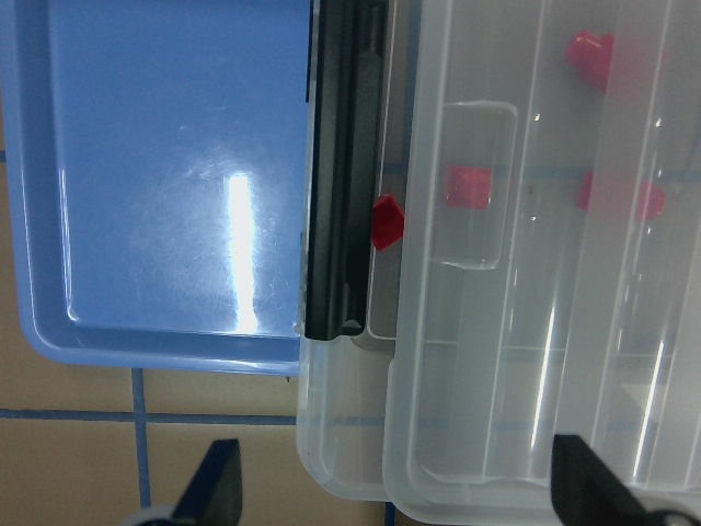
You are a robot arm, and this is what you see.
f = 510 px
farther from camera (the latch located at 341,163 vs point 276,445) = point 276,445
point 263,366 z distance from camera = 43.2cm
